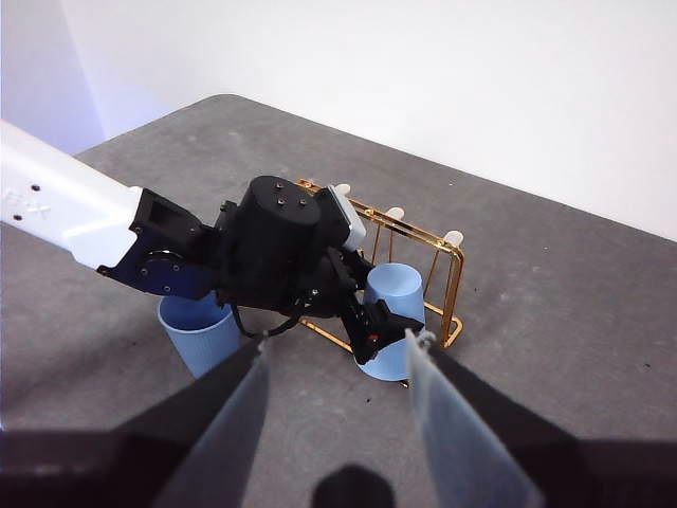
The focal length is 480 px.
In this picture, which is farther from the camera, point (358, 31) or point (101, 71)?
point (101, 71)

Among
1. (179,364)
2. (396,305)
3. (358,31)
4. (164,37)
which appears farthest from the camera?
(164,37)

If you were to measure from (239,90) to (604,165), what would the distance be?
79.5cm

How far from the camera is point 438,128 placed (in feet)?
2.93

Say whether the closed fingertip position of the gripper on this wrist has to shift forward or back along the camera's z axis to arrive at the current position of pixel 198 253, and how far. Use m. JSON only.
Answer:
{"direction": "forward", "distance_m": 0.248}

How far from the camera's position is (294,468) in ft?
1.58

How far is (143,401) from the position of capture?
535mm

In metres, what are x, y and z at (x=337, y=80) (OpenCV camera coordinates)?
(-0.018, -0.345, 0.961)

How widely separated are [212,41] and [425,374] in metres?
1.14

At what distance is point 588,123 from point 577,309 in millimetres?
299

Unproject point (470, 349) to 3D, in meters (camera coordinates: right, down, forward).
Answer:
(0.154, 0.122, 0.596)

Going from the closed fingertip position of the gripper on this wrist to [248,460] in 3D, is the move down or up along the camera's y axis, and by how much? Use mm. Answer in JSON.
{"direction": "down", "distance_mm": 22}

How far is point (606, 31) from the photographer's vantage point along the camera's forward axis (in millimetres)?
660

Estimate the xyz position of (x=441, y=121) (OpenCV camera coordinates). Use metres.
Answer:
(0.175, -0.243, 0.882)

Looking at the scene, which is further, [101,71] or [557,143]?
[101,71]

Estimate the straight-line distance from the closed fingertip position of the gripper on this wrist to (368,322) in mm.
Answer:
279

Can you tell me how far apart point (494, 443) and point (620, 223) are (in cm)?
83.5

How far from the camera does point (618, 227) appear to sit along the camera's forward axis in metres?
0.79

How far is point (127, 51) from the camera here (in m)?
1.27

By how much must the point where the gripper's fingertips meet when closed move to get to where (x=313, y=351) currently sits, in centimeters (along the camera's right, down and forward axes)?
(-4.1, 9.7, 45.6)

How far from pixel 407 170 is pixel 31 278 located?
0.64 metres

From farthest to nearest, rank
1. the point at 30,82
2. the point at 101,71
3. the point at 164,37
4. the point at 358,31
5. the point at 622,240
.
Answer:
the point at 101,71
the point at 30,82
the point at 164,37
the point at 358,31
the point at 622,240

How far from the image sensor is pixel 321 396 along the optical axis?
544 mm

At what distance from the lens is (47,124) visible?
1.36 m

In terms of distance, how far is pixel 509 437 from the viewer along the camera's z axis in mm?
80

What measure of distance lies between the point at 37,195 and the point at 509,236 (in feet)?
2.10

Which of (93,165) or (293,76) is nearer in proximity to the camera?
(93,165)
